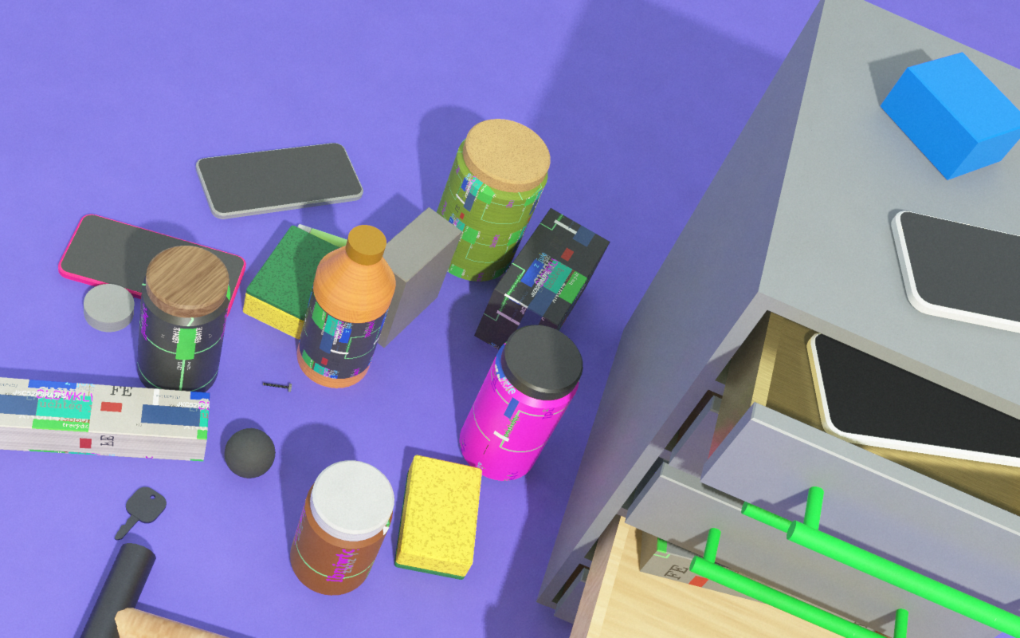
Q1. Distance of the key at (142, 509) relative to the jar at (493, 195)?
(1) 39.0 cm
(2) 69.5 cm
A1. 1

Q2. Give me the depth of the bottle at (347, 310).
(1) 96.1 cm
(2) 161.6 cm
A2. 1

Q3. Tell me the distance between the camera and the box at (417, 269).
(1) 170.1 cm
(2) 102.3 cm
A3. 2

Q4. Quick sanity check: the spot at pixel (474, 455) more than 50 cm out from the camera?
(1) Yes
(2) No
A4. 1

